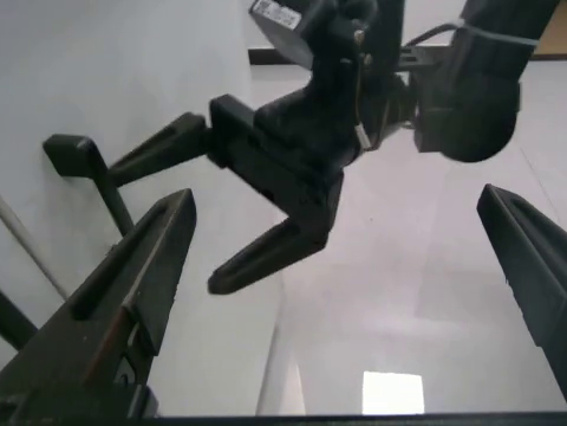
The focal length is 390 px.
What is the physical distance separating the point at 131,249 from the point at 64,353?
3.1 cm

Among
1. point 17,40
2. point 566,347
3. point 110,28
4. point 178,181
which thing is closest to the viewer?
point 566,347

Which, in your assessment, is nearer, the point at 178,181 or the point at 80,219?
the point at 80,219

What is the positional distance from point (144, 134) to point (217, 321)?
0.276 metres

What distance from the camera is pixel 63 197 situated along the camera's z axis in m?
0.228

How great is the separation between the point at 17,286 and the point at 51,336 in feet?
0.503

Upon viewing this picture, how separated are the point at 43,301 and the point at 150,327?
0.536 ft

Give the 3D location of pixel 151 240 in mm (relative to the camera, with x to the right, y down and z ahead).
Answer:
(-33, 7, 101)

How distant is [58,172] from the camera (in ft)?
0.728

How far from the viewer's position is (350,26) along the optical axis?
0.183 metres

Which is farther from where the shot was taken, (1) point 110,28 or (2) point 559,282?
(1) point 110,28

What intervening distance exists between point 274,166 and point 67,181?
120 millimetres

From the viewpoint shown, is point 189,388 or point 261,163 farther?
point 189,388

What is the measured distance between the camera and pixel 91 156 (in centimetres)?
21.4

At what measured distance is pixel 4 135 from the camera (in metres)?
0.190

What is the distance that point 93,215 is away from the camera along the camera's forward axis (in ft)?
0.832

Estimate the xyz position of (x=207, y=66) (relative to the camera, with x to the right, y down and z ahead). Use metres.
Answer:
(-0.078, -0.150, 0.405)

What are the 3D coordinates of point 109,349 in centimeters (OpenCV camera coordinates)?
(-3.3, 2.6, 7.5)

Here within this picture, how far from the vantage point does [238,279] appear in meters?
0.224

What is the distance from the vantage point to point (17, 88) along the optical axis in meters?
0.196

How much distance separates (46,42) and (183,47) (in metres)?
0.161

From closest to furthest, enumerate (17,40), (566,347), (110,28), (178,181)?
(566,347) → (17,40) → (110,28) → (178,181)

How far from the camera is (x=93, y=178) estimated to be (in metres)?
0.220
